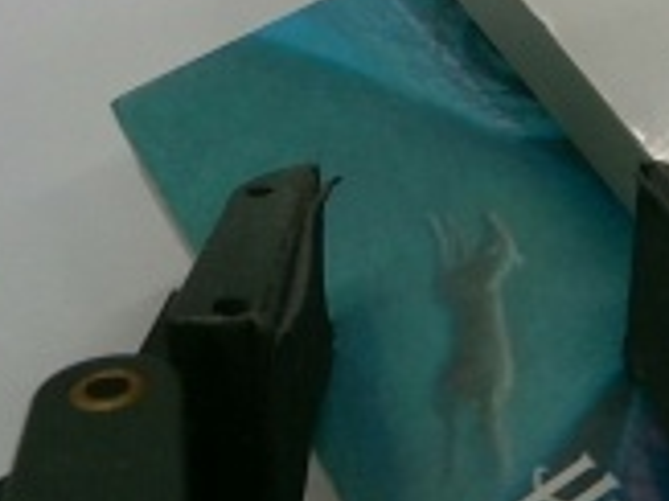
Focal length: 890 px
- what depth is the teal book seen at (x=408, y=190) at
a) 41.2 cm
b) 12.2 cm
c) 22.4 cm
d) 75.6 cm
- b
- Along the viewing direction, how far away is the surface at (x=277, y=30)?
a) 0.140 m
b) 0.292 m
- a
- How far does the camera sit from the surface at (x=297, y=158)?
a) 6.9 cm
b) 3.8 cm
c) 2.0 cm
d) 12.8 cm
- d
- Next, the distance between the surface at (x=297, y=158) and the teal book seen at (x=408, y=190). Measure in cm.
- 1.7 cm
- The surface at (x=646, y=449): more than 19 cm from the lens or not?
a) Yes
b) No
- b
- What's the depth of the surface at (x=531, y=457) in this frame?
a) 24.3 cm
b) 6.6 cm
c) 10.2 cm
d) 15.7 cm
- c
